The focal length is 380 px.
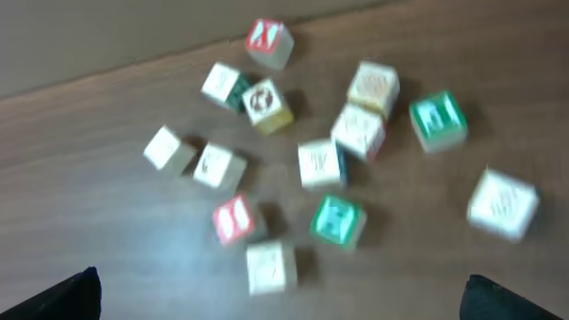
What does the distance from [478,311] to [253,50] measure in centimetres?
29.0

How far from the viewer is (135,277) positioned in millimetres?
350

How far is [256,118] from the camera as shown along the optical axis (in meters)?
0.316

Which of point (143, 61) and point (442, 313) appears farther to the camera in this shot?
point (143, 61)

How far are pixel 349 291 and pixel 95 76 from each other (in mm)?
378

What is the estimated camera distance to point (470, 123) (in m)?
0.285

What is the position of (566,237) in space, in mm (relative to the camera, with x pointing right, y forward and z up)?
(184, 245, -51)

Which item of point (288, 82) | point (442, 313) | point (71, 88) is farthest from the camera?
point (71, 88)

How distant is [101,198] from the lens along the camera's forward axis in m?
0.392

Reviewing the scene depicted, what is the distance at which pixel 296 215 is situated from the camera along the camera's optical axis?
313 millimetres

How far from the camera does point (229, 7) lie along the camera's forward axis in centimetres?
35.1

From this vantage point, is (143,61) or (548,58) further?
(143,61)

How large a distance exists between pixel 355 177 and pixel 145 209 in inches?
8.19

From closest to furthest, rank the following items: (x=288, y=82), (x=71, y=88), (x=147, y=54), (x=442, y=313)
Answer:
(x=442, y=313) → (x=288, y=82) → (x=147, y=54) → (x=71, y=88)

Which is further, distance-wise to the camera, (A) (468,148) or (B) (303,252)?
(B) (303,252)

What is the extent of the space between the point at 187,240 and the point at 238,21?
218mm

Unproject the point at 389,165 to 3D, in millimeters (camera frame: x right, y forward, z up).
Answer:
(83, 297, -4)

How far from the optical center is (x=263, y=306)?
302 millimetres

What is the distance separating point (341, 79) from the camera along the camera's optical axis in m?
0.331

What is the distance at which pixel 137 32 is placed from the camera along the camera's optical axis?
383 millimetres

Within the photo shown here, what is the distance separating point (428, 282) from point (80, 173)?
0.366 metres

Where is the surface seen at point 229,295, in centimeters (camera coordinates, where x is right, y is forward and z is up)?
(-4.6, 31.5, -11.3)

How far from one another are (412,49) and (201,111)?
204 millimetres
